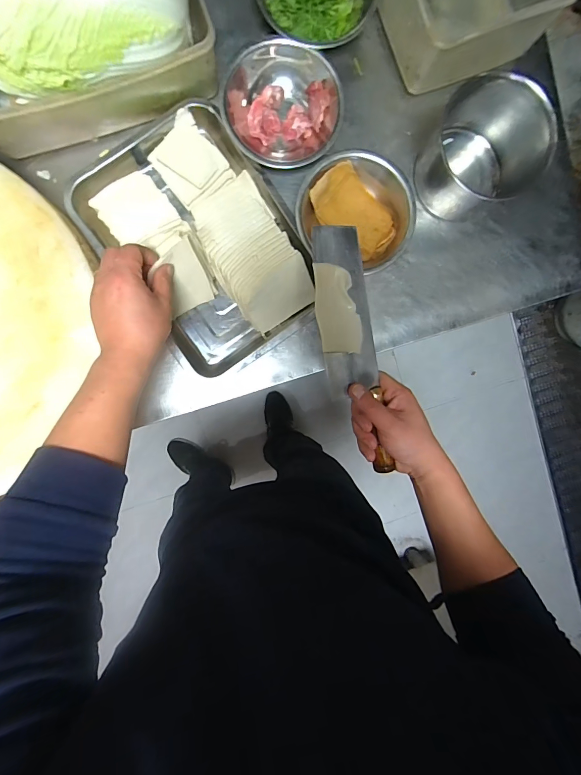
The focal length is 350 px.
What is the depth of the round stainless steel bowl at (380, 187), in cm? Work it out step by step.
Endpoints: (366, 151), (366, 274)
Physical size ~ 18.4 cm
Size in pixels = 274 - 151 = 123 px
Depth = focal length * physical size / size in pixels = 350 * 18.4 / 123 = 52.4 cm
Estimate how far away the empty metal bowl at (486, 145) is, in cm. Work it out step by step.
Endpoints: (473, 77), (472, 210)
Physical size ~ 18.7 cm
Size in pixels = sqrt((473 - 472)**2 + (210 - 77)**2) = 133 px
Depth = focal length * physical size / size in pixels = 350 * 18.7 / 133 = 49.2 cm
